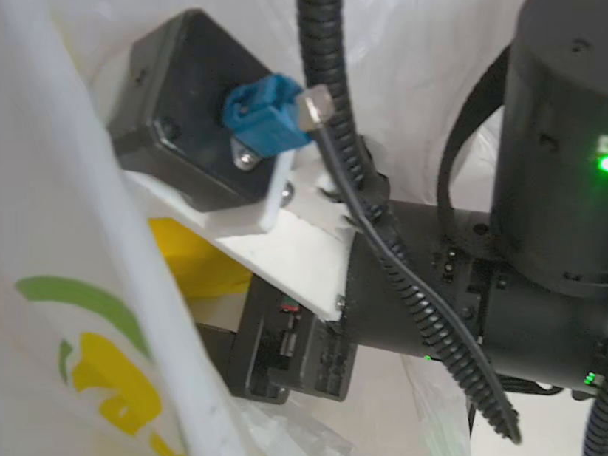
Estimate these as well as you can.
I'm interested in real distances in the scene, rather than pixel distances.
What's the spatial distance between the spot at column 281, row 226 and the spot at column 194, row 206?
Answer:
31 millimetres
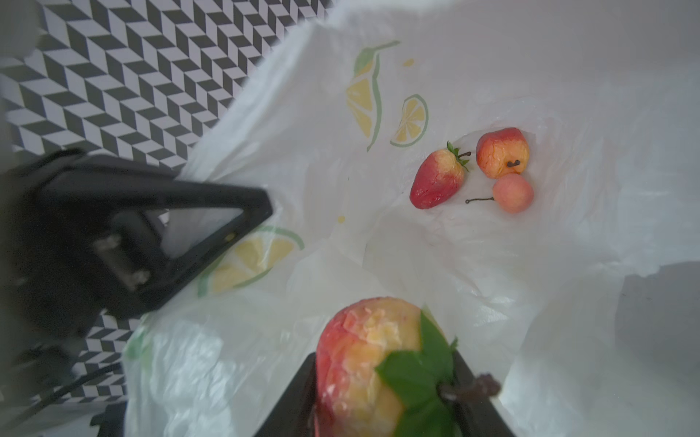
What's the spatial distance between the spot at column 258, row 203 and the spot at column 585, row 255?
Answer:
266 millimetres
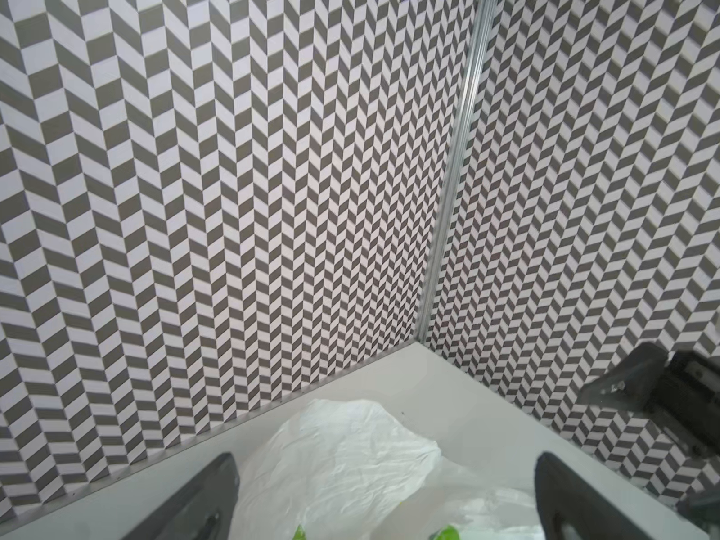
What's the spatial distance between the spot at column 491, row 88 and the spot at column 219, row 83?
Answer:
624 millimetres
